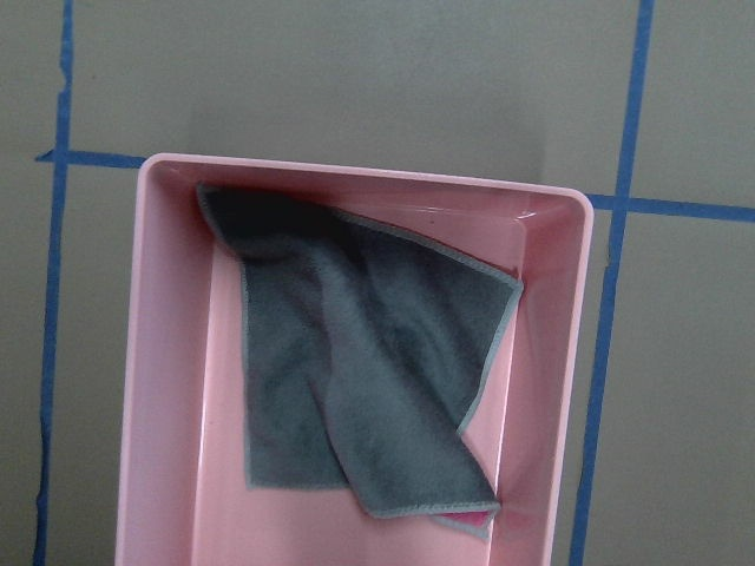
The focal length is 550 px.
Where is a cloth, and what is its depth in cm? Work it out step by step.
Location: (375, 324)
Opposite edges: (324, 487), (370, 220)
Size in the image = √((370 − 324)² + (487 − 220)²) = 271 px
True size ≈ 19.9 cm
Depth = focal length × true size / size in the image = 550 × 19.9 / 271 = 40.4 cm
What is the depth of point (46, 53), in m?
0.393
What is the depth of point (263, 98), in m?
0.393
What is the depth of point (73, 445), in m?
0.411
